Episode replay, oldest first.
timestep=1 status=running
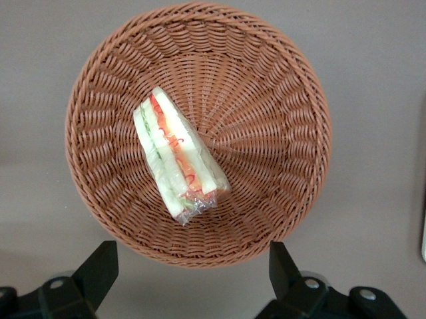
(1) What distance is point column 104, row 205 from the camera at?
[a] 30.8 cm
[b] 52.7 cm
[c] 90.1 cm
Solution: [a] 30.8 cm
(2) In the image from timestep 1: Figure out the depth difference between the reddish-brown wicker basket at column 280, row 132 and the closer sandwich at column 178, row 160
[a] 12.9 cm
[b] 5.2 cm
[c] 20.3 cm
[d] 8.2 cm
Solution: [d] 8.2 cm
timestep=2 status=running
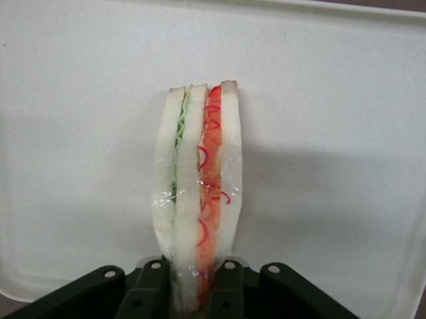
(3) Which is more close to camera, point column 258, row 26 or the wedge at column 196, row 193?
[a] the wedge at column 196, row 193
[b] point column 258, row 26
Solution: [a] the wedge at column 196, row 193
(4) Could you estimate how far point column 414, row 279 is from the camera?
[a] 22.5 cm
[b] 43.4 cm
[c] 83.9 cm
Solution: [a] 22.5 cm
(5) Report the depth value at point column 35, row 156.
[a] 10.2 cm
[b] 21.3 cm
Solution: [b] 21.3 cm
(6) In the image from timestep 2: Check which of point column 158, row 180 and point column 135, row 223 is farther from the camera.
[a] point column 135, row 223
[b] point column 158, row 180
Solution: [a] point column 135, row 223
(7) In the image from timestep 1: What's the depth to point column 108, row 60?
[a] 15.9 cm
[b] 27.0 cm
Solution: [b] 27.0 cm
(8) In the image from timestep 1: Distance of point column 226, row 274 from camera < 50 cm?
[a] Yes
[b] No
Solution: [a] Yes
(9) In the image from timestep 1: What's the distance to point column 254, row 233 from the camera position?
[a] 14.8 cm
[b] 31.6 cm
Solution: [b] 31.6 cm
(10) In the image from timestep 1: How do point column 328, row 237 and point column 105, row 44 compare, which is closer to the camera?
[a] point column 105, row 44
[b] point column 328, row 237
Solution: [a] point column 105, row 44
